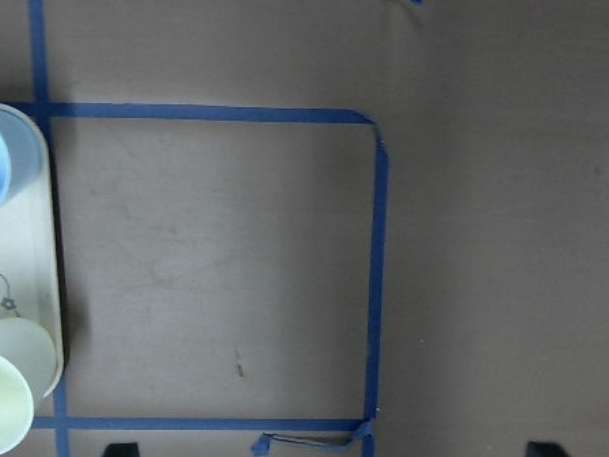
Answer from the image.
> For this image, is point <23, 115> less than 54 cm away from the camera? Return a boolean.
True
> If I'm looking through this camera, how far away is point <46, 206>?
44.8 cm
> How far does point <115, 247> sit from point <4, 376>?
13.2 cm
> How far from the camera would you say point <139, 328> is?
47.2 cm
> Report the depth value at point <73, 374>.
47.7 cm
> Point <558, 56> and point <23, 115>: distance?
37.4 cm
